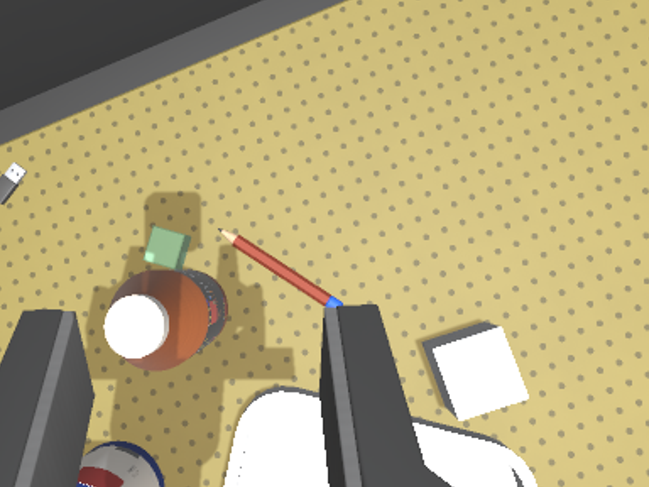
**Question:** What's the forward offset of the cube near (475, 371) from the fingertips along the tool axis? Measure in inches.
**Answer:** around 7.9 inches

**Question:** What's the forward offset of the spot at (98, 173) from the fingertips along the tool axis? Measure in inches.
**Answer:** around 13.5 inches

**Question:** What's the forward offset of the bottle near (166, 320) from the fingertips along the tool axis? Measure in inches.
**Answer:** around 6.2 inches

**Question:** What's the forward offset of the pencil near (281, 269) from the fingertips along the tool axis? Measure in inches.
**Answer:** around 11.0 inches

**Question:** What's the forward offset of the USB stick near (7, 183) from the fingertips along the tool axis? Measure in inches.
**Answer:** around 13.3 inches

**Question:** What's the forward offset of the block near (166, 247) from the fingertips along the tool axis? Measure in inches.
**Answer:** around 11.0 inches

